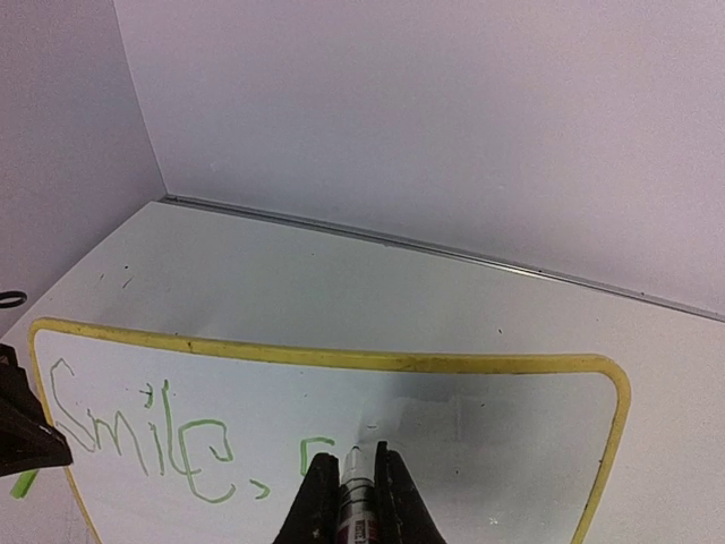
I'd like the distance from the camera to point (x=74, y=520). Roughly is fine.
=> about 10in
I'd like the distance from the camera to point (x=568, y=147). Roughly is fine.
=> about 15in
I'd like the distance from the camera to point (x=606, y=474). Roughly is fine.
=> about 5in
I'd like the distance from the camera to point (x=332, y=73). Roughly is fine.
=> about 17in
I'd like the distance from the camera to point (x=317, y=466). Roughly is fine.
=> about 3in
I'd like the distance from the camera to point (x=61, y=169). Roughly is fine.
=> about 19in
